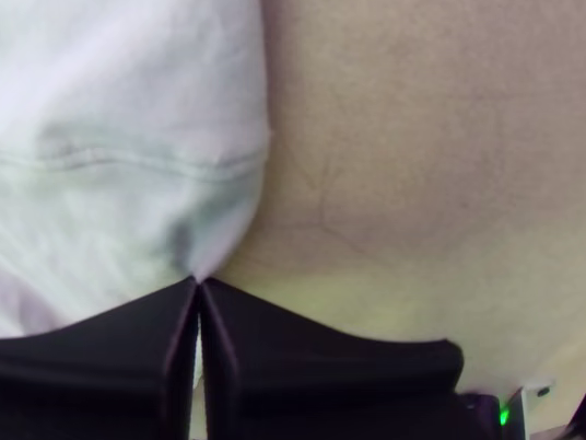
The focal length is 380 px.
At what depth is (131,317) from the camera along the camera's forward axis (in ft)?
0.20

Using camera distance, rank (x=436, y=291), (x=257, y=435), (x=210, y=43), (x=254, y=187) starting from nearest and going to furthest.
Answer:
(x=257, y=435), (x=210, y=43), (x=254, y=187), (x=436, y=291)

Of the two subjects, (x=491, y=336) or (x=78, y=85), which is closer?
(x=78, y=85)

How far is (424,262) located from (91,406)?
0.09 metres

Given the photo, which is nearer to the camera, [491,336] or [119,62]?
[119,62]

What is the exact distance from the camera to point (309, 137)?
0.257 feet

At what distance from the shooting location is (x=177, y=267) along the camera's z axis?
10.0 cm

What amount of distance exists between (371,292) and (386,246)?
1.9 cm

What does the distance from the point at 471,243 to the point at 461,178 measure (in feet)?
0.07

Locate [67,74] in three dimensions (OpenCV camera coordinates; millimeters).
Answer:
(-48, -32, 66)

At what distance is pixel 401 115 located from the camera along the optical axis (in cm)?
7.3

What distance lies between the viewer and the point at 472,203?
86mm

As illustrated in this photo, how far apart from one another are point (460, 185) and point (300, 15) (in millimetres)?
52

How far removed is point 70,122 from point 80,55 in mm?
17

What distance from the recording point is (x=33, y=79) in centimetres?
6.8

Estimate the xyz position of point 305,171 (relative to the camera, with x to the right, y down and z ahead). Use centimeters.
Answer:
(0.3, -1.1, 8.4)

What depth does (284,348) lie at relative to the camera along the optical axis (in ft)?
0.17

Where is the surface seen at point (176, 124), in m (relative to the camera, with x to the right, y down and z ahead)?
(-0.024, -0.020, 0.073)

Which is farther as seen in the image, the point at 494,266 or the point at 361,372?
the point at 494,266

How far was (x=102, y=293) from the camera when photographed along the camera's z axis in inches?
4.60

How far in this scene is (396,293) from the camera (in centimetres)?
10.9

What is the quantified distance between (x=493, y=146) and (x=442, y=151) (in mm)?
13

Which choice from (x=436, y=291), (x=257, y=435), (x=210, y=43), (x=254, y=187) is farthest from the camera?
(x=436, y=291)
